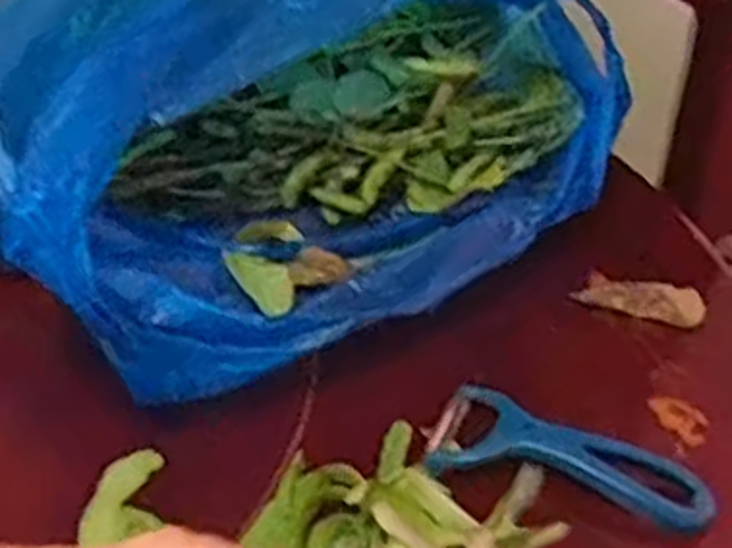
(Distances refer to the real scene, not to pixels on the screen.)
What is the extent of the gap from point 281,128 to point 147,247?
0.132 metres

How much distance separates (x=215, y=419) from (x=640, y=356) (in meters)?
0.250

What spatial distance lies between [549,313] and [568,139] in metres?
0.126

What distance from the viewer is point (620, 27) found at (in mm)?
1283

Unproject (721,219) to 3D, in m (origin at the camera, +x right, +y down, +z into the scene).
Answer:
(0.448, -0.070, 1.336)

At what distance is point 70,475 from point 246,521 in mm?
88

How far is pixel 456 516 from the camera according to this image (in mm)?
508

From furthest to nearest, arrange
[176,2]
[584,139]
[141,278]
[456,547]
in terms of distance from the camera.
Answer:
[584,139]
[176,2]
[141,278]
[456,547]

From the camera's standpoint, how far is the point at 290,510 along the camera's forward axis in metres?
0.522

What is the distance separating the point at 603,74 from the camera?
72.1 centimetres

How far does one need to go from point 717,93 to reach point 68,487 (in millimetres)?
955

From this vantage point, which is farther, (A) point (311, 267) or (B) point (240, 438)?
(A) point (311, 267)

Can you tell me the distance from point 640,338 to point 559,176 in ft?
0.420

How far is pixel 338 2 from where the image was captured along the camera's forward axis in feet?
2.152

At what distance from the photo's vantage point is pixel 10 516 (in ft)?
1.687

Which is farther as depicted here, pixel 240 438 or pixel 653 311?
pixel 653 311

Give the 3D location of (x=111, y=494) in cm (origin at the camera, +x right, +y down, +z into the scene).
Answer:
(-12.0, 10.4, 52.9)

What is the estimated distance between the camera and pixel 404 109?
755mm

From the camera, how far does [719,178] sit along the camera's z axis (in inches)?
51.41

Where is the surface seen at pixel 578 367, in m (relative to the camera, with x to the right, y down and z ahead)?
(0.127, 0.055, 0.644)

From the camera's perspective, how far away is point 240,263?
64.4 centimetres

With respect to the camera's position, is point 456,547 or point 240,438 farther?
point 240,438

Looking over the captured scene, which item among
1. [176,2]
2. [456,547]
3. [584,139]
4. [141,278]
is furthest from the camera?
[584,139]
